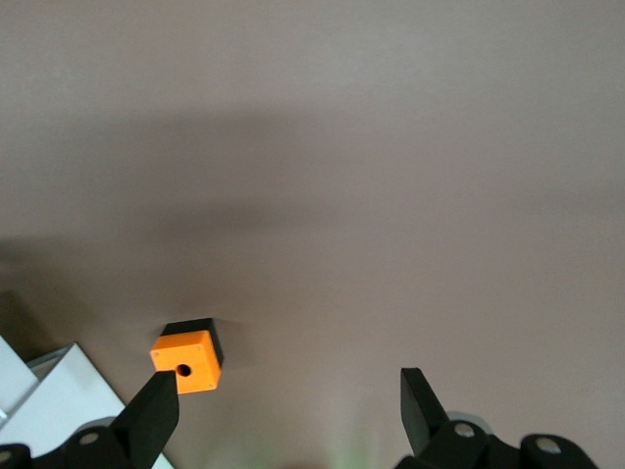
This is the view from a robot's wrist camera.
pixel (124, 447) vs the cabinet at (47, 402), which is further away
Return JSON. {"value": "cabinet at (47, 402)"}
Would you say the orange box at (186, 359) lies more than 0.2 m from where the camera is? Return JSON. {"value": true}
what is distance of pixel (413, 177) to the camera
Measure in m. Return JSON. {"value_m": 0.488}
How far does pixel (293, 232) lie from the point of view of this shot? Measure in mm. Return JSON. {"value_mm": 512}
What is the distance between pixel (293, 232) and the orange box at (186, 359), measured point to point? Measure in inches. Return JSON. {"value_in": 8.8}
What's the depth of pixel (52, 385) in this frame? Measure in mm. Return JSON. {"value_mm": 498}
